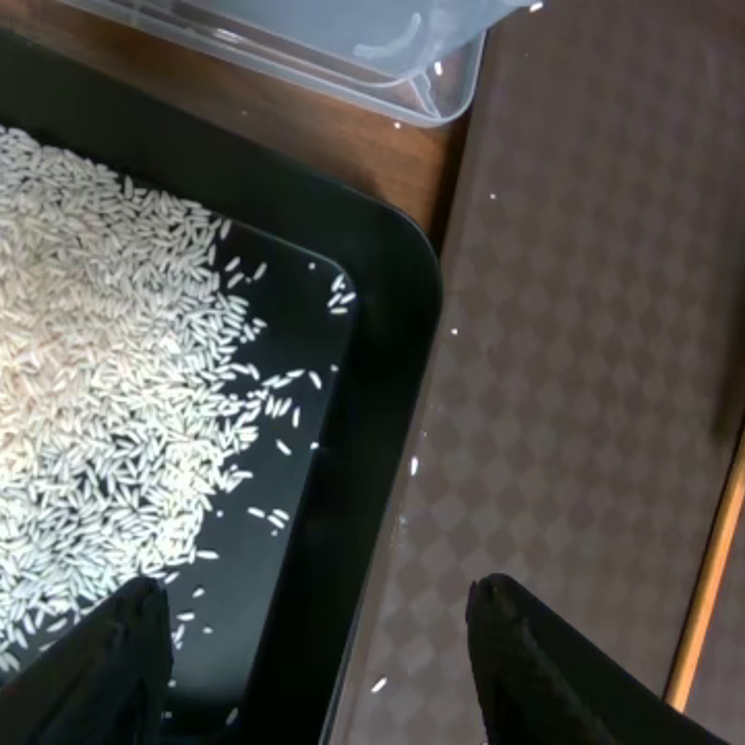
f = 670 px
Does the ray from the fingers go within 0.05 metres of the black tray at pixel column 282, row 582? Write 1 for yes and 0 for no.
0
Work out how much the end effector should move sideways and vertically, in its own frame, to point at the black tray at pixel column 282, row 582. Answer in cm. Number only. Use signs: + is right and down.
-1.0, 9.3
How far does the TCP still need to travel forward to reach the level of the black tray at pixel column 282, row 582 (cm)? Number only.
10.4
